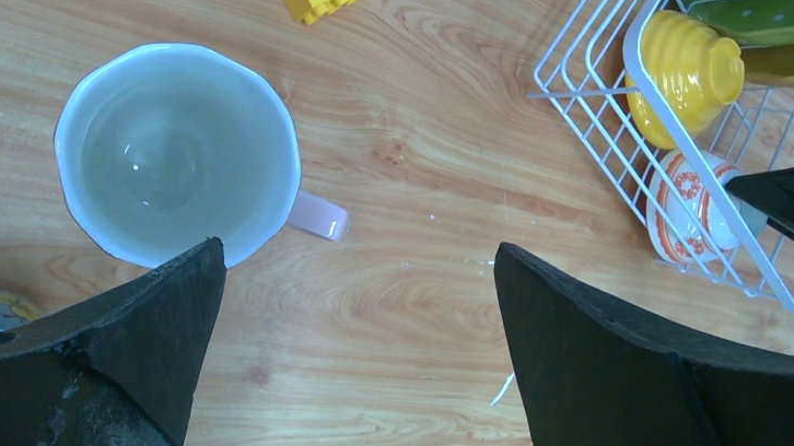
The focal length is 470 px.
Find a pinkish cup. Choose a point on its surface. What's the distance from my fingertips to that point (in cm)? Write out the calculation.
Where the fingertips would meet: at (359, 250), depth ≈ 14.9 cm
Pinkish cup: at (176, 152), depth ≈ 26.2 cm
Forward = object depth - fingertip depth = 26.2 - 14.9 = 11.3 cm
Right of the fingertips ≈ -10.3 cm
Down from the fingertips ≈ -4.1 cm
Straight-line distance = √(forward² + right² + down²) = √(11.3² + (-10.3)² + (-4.1)²) = 15.8 cm
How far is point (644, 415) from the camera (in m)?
0.072
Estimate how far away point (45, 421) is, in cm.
6.4
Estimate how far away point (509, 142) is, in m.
0.384
